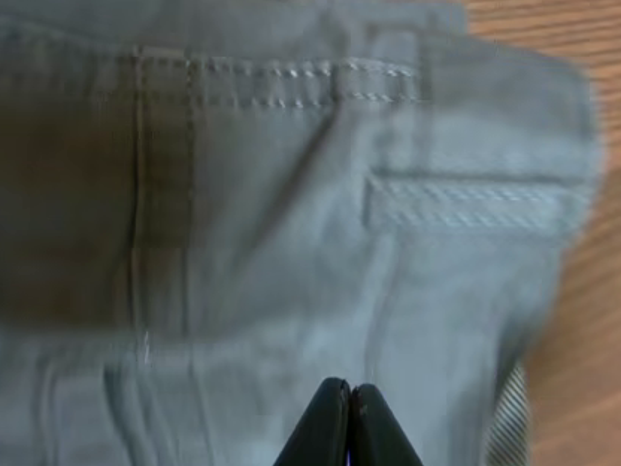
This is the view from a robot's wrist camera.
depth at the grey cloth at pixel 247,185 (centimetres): 14.4
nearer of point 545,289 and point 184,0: point 184,0
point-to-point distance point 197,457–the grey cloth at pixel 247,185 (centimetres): 9.4
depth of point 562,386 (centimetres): 20.9
